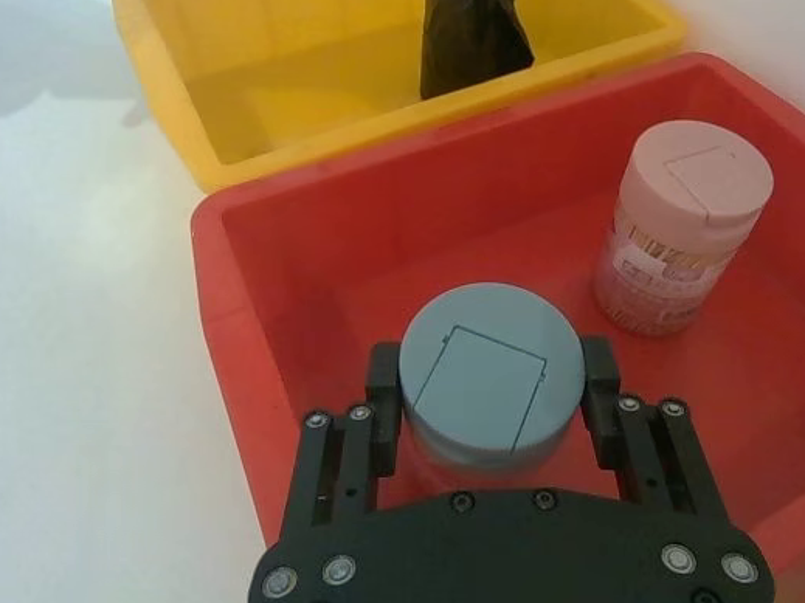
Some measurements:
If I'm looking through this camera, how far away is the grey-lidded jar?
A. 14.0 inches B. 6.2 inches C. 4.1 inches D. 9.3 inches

B

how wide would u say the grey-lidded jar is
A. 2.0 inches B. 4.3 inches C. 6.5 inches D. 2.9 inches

A

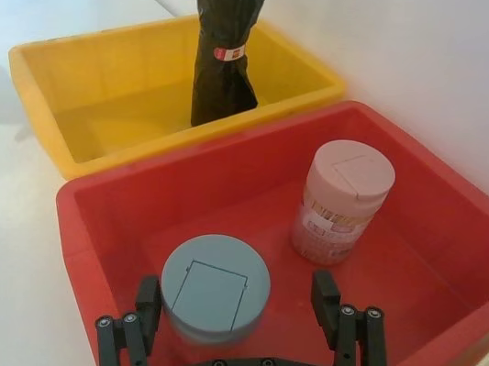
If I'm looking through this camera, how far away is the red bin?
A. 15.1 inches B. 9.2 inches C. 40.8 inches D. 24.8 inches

B

